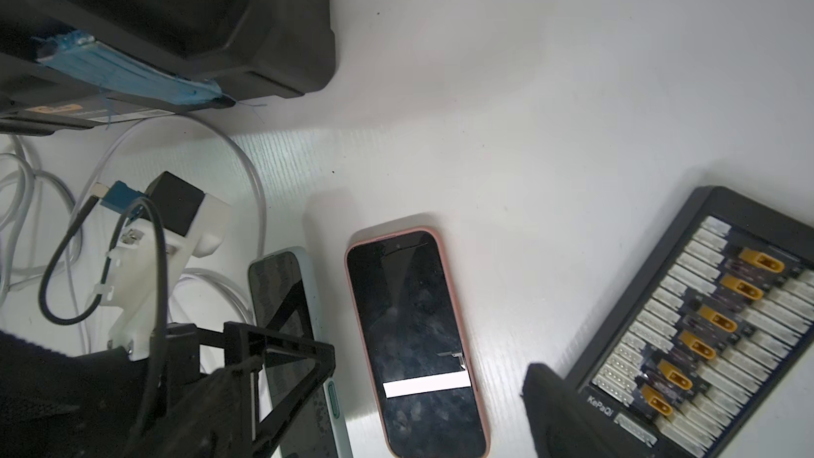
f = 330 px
How far ahead of the fingertips, along the approach axis, is the pink-cased phone?
13.4 centimetres along the approach axis.
What left-right shift would put the TCP in line with the black connector board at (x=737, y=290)?
18.0 centimetres to the right, more or less.
Q: lateral offset of the pink-cased phone from the end effector's fingertips.
Something like 2.8 centimetres to the right.
Project the fingertip-to-black connector board vector onto the approach axis: how long is it?
Approximately 6.8 centimetres.
